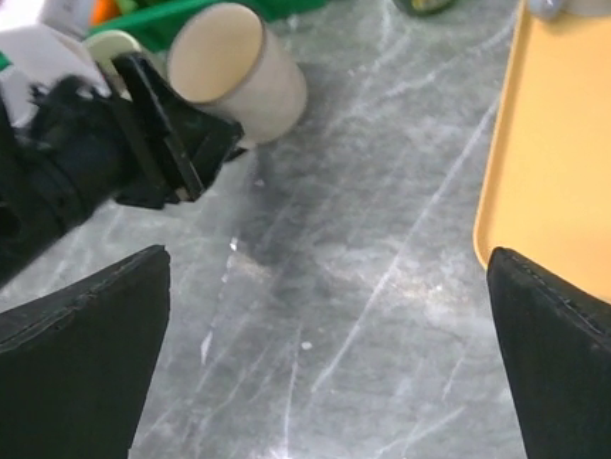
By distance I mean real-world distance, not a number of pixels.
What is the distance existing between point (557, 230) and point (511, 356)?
261mm

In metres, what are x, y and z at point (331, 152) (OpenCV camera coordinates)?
(0.021, -0.063, 0.453)

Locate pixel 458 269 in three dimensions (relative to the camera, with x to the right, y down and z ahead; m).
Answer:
(0.107, 0.028, 0.384)

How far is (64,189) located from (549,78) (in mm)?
330

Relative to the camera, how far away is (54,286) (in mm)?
541

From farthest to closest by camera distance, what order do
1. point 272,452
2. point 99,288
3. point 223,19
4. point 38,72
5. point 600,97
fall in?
point 223,19 > point 272,452 > point 600,97 > point 38,72 > point 99,288

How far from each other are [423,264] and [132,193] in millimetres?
202

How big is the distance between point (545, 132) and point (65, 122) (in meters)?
0.311

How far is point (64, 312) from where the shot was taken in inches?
4.01

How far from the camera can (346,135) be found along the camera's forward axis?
17.77 inches

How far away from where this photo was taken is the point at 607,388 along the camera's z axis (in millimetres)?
80

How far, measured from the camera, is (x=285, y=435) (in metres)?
0.406

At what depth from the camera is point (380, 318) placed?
39.9 cm

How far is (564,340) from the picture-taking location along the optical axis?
96 millimetres

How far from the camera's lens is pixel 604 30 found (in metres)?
0.381

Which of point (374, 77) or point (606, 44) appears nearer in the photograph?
point (606, 44)

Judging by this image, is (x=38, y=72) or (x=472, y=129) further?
(x=472, y=129)

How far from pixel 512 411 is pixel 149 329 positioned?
0.924 ft

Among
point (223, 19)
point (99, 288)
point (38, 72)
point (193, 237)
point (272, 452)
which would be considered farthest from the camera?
point (193, 237)

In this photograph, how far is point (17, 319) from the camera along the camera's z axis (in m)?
0.098

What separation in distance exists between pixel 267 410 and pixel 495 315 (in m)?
0.305

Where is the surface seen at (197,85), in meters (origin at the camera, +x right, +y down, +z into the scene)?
(-0.082, -0.111, 0.429)
